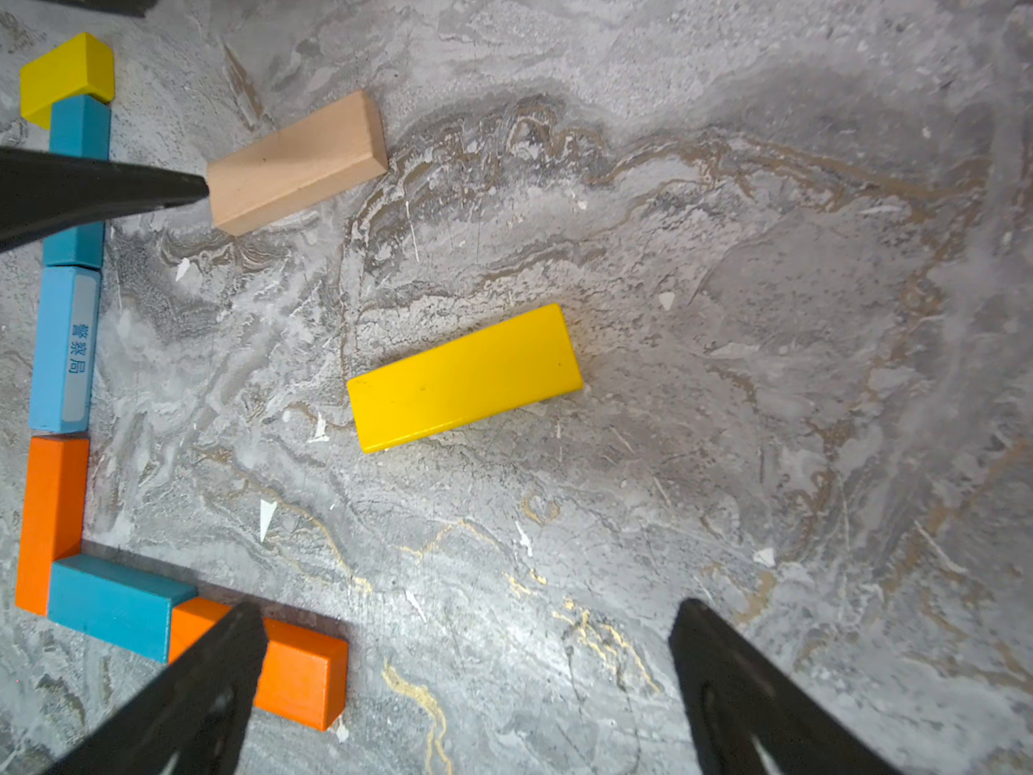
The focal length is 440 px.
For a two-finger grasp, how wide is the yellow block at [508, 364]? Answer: about 3.0 cm
